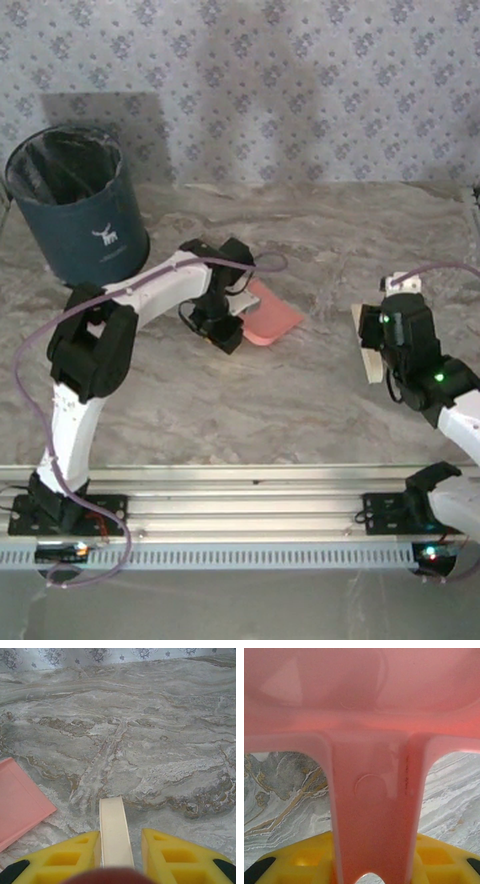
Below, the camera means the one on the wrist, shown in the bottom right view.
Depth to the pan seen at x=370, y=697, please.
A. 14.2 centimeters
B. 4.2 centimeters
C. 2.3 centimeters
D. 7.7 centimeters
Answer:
D.
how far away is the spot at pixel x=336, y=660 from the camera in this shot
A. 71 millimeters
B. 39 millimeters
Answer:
A.
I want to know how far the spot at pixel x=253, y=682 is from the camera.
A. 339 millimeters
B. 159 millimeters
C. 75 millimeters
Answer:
C.
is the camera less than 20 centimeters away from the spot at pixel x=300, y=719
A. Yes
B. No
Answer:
A.
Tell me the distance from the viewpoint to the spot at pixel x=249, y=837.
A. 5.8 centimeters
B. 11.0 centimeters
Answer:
B.
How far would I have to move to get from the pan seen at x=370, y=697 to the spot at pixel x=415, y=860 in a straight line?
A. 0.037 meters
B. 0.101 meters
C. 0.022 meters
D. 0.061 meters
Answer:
D.
